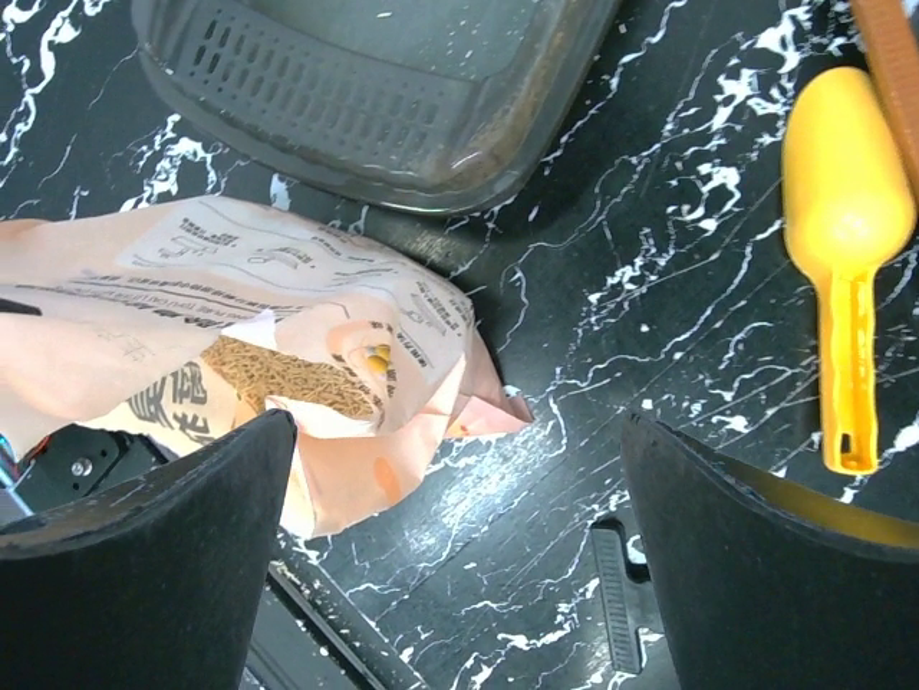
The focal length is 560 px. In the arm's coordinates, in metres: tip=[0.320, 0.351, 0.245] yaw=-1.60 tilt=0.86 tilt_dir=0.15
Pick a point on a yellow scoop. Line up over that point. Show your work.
Yellow scoop: pixel (850, 209)
Going straight down, the gripper lands at: (535, 370)
Offset right in the picture: about 0.171 m
Offset up in the picture: about 0.089 m
Picture right, in the arm's axes = (cos(yaw), sin(yaw)) = (cos(-1.60), sin(-1.60)) = (-0.029, -1.000)
Picture up, in the arm's axes = (-sin(yaw), cos(yaw)) = (1.000, -0.029)
Move = offset right * picture right + offset up * picture up = 0.171 * (-0.029, -1.000) + 0.089 * (1.000, -0.029) = (0.084, -0.174) m
Target = tip + move = (0.320, 0.351) + (0.084, -0.174) = (0.404, 0.177) m
Length of the move = sqrt(0.084^2 + (-0.174)^2) = 0.193 m
Already lined up (within 0.02 m)? 0.193 >= 0.02, so no
